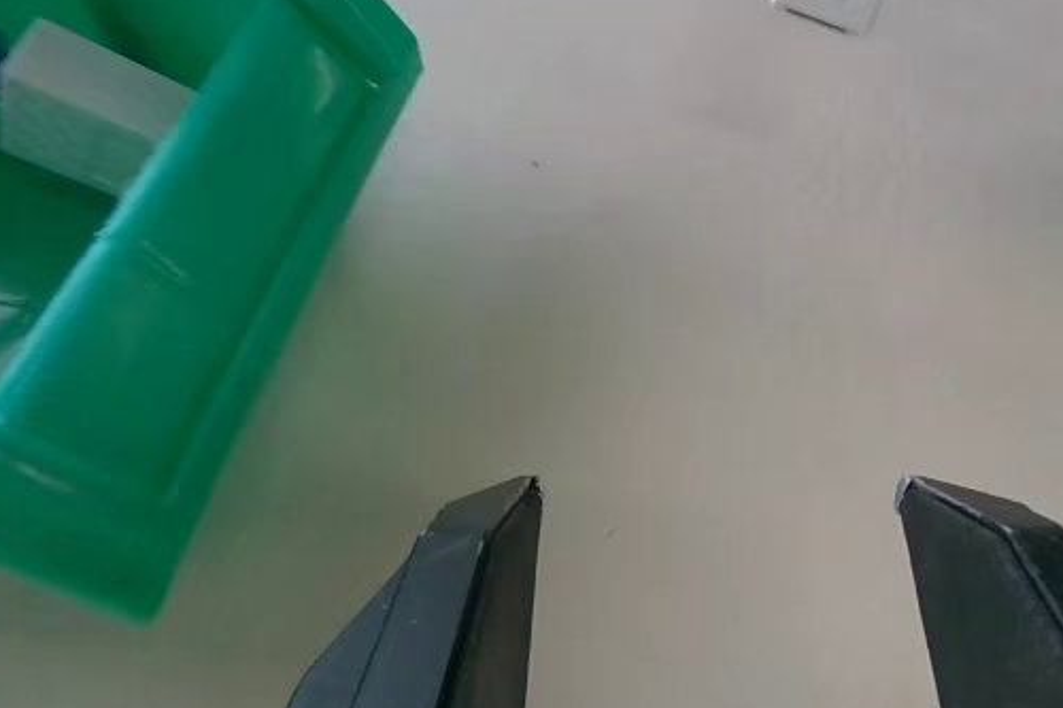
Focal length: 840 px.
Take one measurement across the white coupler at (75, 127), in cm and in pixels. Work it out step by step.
Actual size: about 2.5 cm
Edges: (53, 173), (112, 53)
Apparent size = sqrt((112 - 53)^2 + (173 - 53)^2) = 134 px
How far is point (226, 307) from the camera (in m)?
0.127
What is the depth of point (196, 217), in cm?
12.2
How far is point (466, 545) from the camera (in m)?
0.076
